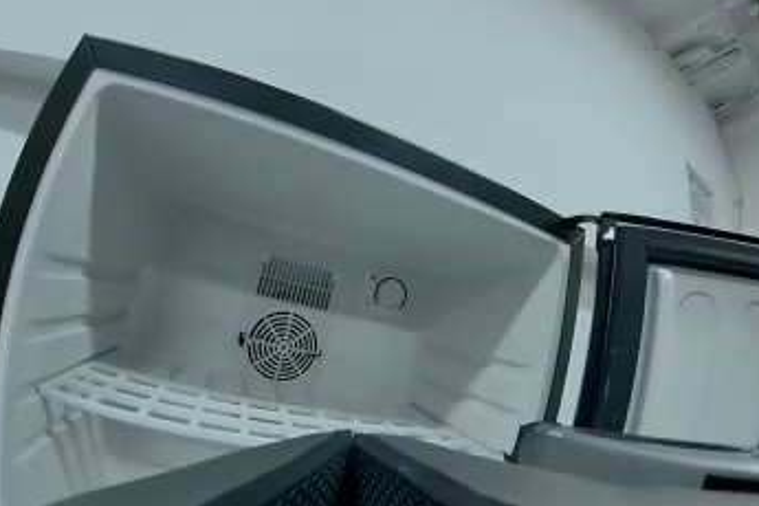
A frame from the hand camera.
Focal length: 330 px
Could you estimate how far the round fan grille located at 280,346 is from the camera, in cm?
37.0
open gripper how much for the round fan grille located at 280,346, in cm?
8.4
